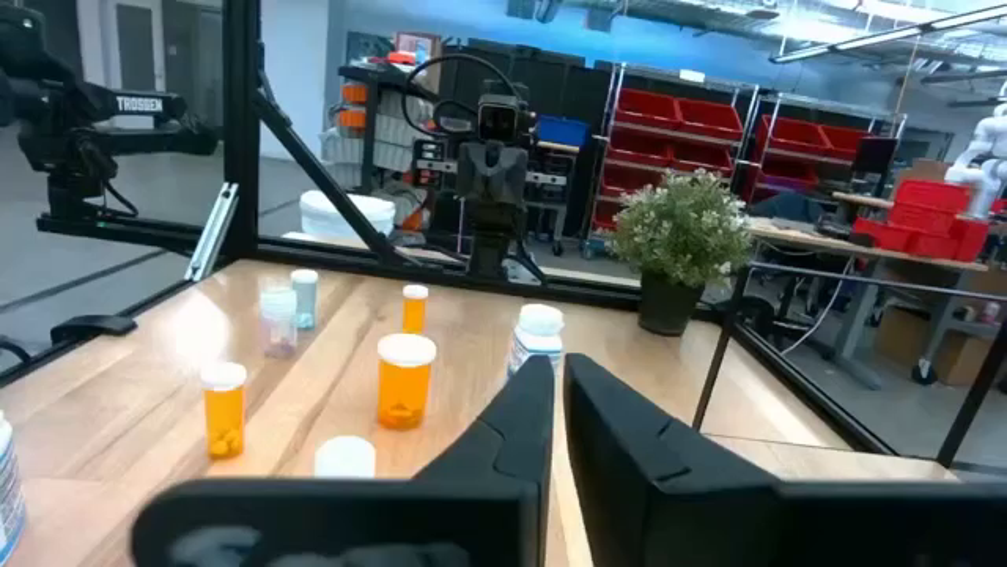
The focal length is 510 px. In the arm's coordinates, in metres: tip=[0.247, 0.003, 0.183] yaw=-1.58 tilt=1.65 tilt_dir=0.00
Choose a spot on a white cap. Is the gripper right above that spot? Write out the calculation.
White cap: at (343, 455)
Spot straight below the gripper: below the picture
Offset right in the picture ≈ -0.080 m
Offset up in the picture ≈ 0.141 m
Picture right, in the arm's axes = (cos(yaw), sin(yaw)) = (cos(-1.58), sin(-1.58)) = (-0.009, -1.000)
Picture up, in the arm's axes = (-sin(yaw), cos(yaw)) = (1.000, -0.009)
Move = offset right × picture right + offset up × picture up = -0.080 × (-0.009, -1.000) + 0.141 × (1.000, -0.009) = (0.142, 0.079) m
New position = tip + move = (0.247, 0.003) + (0.142, 0.079) = (0.389, 0.082) m
Distance to move = √(0.142² + 0.079²) = 0.162 m
Lined up (within 0.02 m)? 0.162 ≥ 0.02, so no
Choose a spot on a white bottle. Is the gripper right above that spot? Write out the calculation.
White bottle: at (540, 322)
Spot straight below the gripper: below the picture
Offset right in the picture ≈ 0.037 m
Offset up in the picture ≈ 0.337 m
Picture right, in the arm's axes = (cos(yaw), sin(yaw)) = (cos(-1.58), sin(-1.58)) = (-0.009, -1.000)
Picture up, in the arm's axes = (-sin(yaw), cos(yaw)) = (1.000, -0.009)
Move = offset right × picture right + offset up × picture up = 0.037 × (-0.009, -1.000) + 0.337 × (1.000, -0.009) = (0.337, -0.040) m
New position = tip + move = (0.247, 0.003) + (0.337, -0.040) = (0.584, -0.037) m
Distance to move = √(0.337² + (-0.040)²) = 0.339 m
Lined up (within 0.02 m)? 0.339 ≥ 0.02, so no
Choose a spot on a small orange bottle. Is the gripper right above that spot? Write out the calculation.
Small orange bottle: at (225, 375)
Spot straight below the gripper: below the picture
Offset right in the picture ≈ -0.176 m
Offset up in the picture ≈ 0.202 m
Picture right, in the arm's axes = (cos(yaw), sin(yaw)) = (cos(-1.58), sin(-1.58)) = (-0.009, -1.000)
Picture up, in the arm's axes = (-sin(yaw), cos(yaw)) = (1.000, -0.009)
Move = offset right × picture right + offset up × picture up = -0.176 × (-0.009, -1.000) + 0.202 × (1.000, -0.009) = (0.204, 0.174) m
New position = tip + move = (0.247, 0.003) + (0.204, 0.174) = (0.451, 0.177) m
Distance to move = √(0.204² + 0.174²) = 0.268 m
Lined up (within 0.02 m)? 0.268 ≥ 0.02, so no
